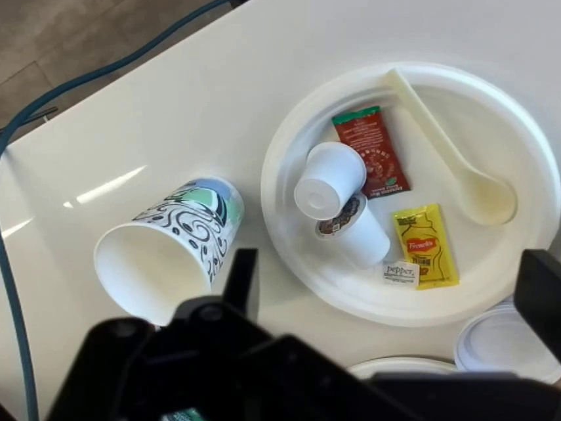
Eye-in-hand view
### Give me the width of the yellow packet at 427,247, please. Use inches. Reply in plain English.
In reality, the yellow packet at 427,247 is 1.5 inches wide.

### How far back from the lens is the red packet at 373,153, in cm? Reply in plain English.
The estimated depth of the red packet at 373,153 from the camera is 37.0 centimetres.

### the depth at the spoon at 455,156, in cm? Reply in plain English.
In camera coordinates, the spoon at 455,156 has a depth of 35.5 centimetres.

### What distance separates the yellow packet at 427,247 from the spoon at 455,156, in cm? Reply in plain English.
The yellow packet at 427,247 and the spoon at 455,156 sit about 8.4 centimetres from each other.

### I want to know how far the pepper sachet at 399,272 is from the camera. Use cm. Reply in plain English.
Measured from the camera, the pepper sachet at 399,272 is 42.0 centimetres away.

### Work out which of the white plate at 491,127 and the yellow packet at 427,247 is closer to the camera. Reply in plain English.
Between the white plate at 491,127 and the yellow packet at 427,247, the one that comes first in depth is the white plate.

